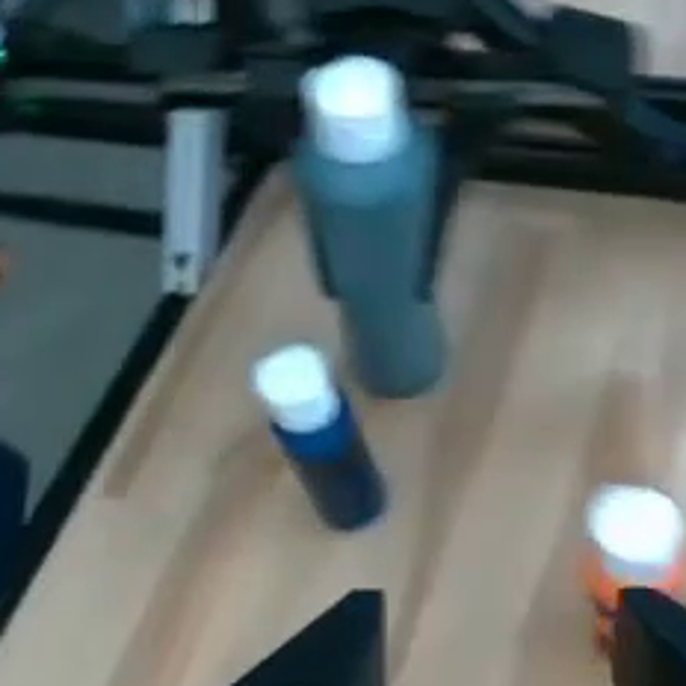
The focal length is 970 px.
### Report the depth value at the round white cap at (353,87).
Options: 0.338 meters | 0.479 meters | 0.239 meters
0.338 meters

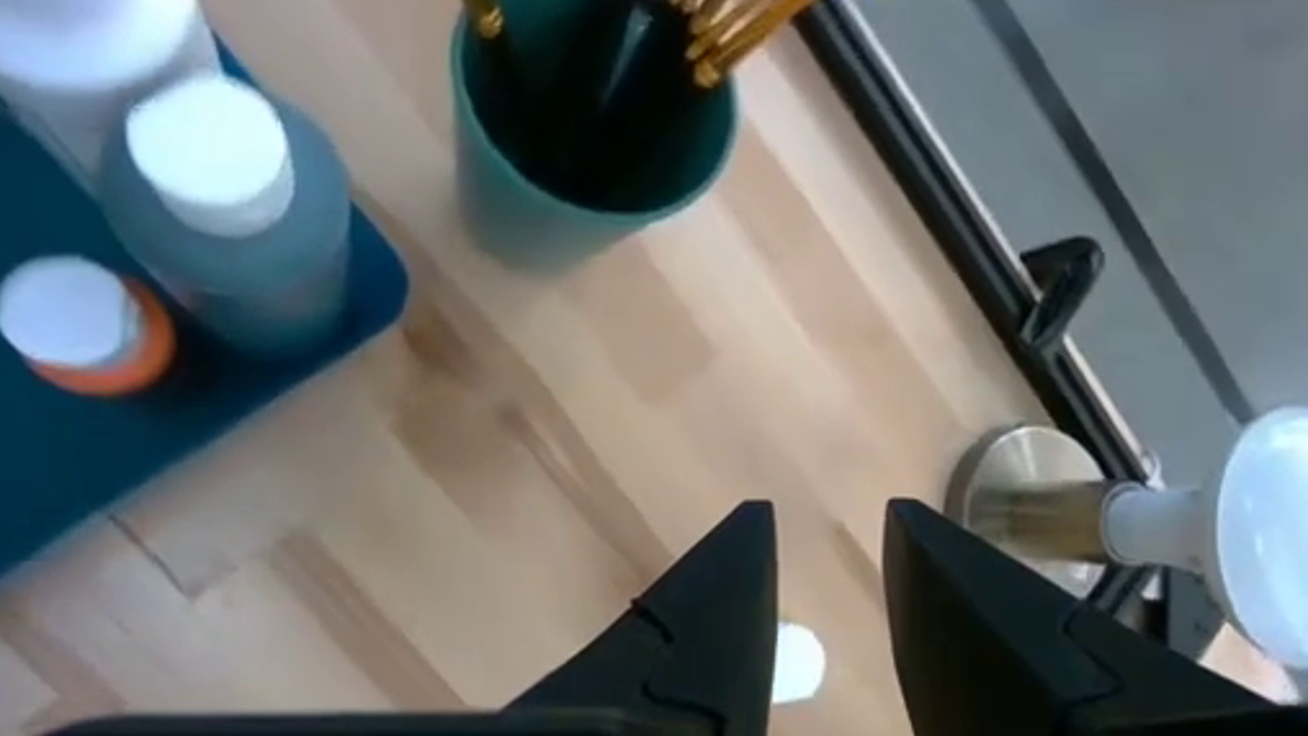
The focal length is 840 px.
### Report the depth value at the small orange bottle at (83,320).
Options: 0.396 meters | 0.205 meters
0.205 meters

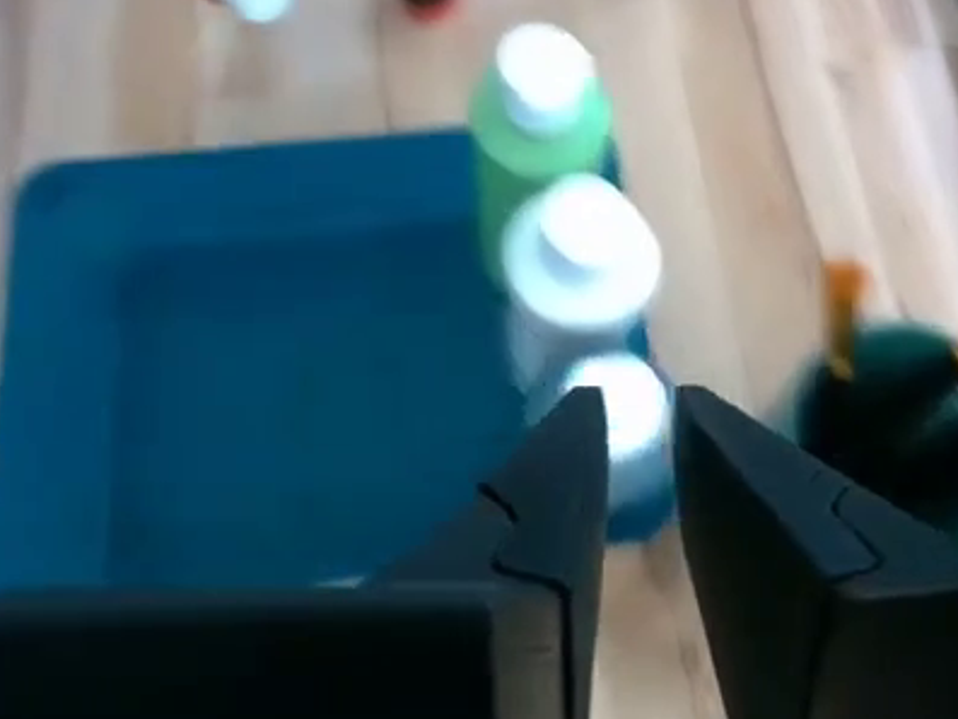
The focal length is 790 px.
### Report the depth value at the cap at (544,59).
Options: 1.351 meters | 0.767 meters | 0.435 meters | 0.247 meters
0.247 meters

